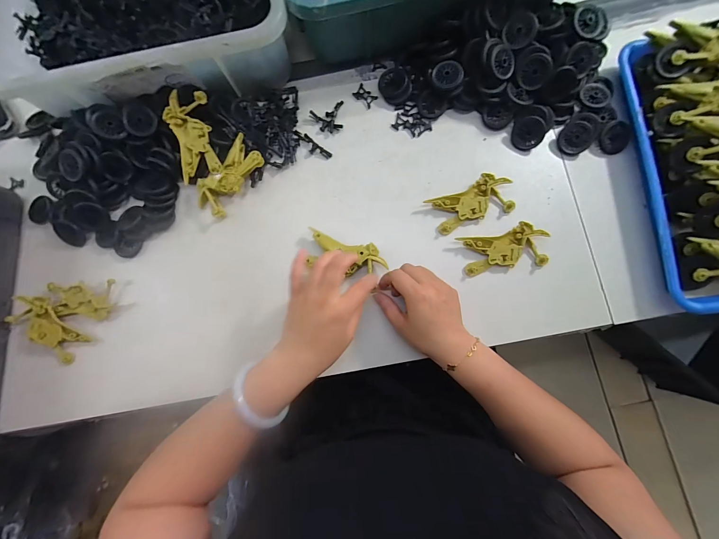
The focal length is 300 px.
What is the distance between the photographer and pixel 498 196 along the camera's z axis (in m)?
0.380

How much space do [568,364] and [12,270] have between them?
1452 mm

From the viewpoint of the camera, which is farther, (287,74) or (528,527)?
(287,74)

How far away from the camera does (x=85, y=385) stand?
37.5cm

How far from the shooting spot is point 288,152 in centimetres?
40.0

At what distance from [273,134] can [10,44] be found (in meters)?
0.324

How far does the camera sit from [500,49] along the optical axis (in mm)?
356

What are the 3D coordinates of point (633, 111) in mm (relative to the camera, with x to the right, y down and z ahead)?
(328, -189, 362)

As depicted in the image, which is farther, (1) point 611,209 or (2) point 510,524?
(1) point 611,209

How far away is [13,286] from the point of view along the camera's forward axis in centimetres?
39.7

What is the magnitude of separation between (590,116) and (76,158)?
627 millimetres

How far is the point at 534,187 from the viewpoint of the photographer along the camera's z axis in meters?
0.387

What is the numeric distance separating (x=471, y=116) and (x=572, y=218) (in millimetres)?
182

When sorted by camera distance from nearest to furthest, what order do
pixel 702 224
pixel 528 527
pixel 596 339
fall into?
pixel 528 527, pixel 702 224, pixel 596 339

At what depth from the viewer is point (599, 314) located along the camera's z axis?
0.367 m

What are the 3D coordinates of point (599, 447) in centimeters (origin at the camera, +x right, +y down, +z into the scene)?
(24.7, 18.3, 31.1)

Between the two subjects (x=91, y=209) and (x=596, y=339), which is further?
(x=596, y=339)

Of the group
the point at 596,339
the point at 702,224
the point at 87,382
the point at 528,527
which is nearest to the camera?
the point at 528,527

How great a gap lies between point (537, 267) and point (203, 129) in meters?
0.443

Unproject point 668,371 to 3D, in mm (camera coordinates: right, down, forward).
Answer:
(943, 311, 922)

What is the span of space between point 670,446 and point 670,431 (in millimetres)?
63

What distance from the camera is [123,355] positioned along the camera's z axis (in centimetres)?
38.4

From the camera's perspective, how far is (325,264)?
11.93 inches
